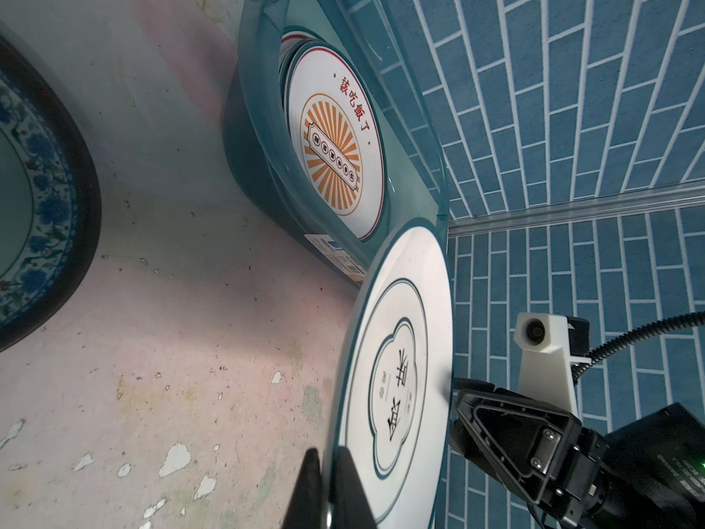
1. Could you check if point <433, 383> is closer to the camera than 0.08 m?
no
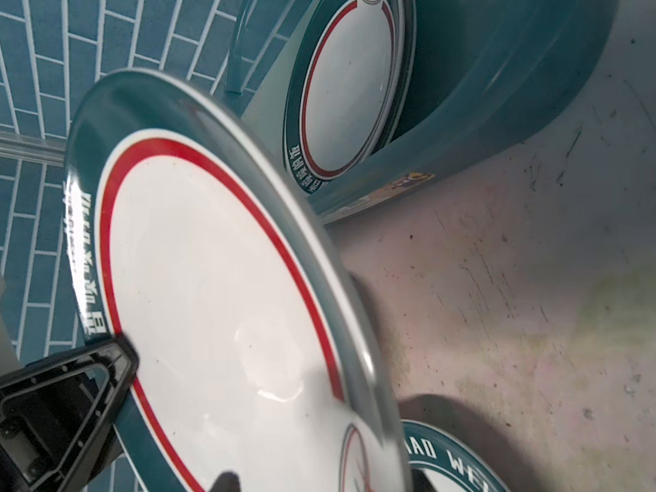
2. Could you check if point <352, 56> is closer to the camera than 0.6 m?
yes
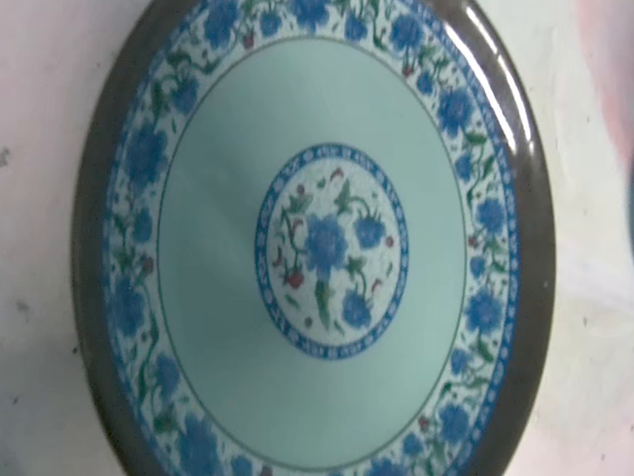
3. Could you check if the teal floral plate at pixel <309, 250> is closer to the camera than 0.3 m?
yes
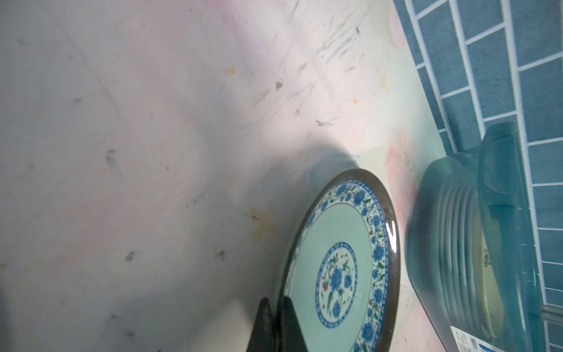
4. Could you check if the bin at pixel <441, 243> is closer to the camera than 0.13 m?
no
